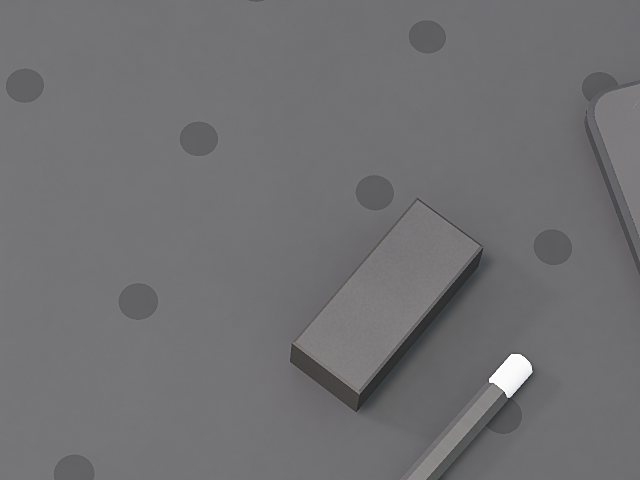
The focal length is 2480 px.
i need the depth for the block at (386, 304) 69.9 centimeters
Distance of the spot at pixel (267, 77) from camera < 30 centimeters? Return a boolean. False
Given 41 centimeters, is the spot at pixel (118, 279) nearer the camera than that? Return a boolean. False
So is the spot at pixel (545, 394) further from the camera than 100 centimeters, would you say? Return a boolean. False
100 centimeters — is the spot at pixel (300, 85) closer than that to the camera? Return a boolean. True
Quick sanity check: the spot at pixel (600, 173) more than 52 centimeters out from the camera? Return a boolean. True
